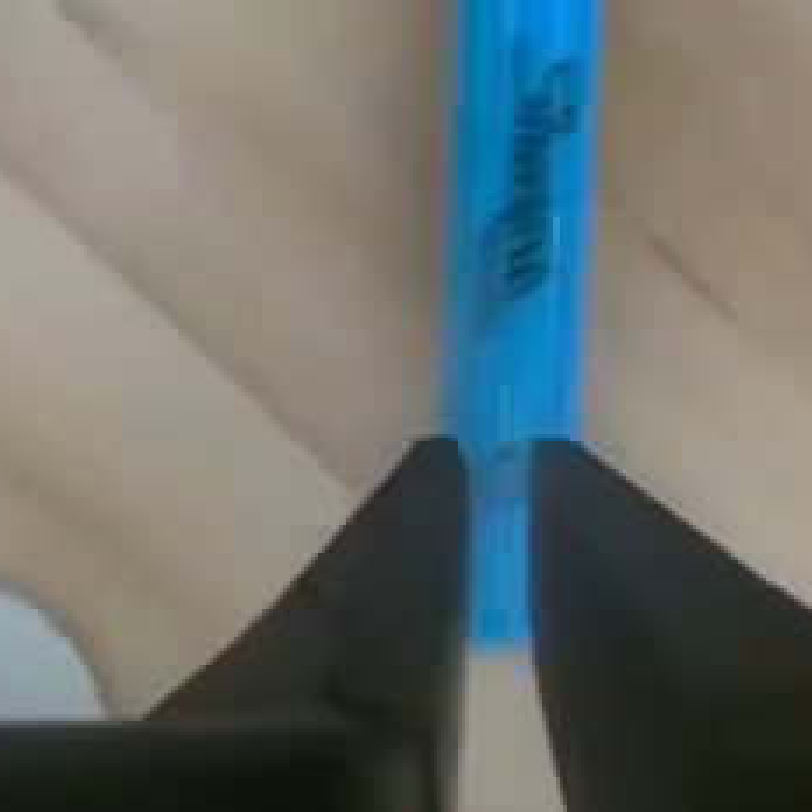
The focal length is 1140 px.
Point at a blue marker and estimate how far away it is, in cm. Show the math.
Pixel: (523, 5)
Edge pixels: (452, 150), (588, 152)
Apparent size = sqrt((588 - 452)^2 + (152 - 150)^2) = 136 px
Real size ≈ 1.5 cm
Depth = focal length * real size / apparent size = 1140 * 1.5 / 136 = 12.6 cm
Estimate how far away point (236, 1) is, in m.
0.143
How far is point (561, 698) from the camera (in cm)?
9.4
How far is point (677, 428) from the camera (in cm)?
15.2
